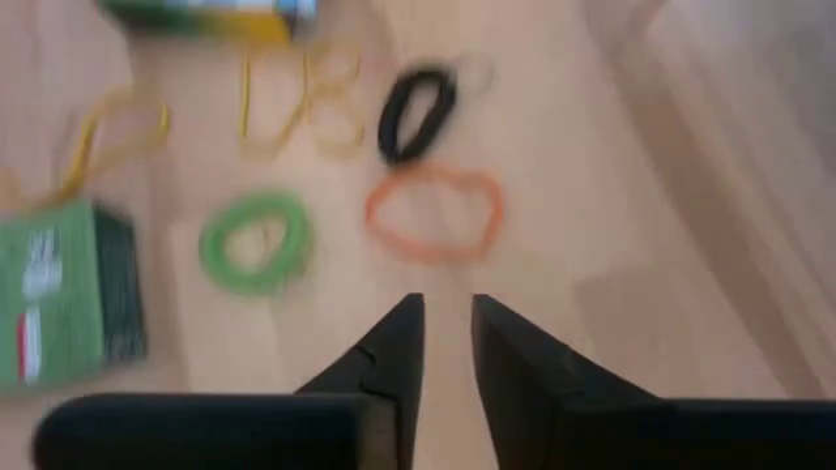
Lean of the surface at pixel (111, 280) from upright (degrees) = 3
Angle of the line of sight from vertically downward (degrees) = 15
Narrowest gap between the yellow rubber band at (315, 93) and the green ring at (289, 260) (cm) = 2.0
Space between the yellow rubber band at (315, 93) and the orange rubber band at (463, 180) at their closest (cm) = 2.3
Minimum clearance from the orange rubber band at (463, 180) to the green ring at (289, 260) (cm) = 2.7
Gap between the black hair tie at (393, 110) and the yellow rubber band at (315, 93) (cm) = 0.9
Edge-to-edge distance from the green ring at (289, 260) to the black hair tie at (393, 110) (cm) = 4.7
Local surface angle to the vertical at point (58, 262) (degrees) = 90
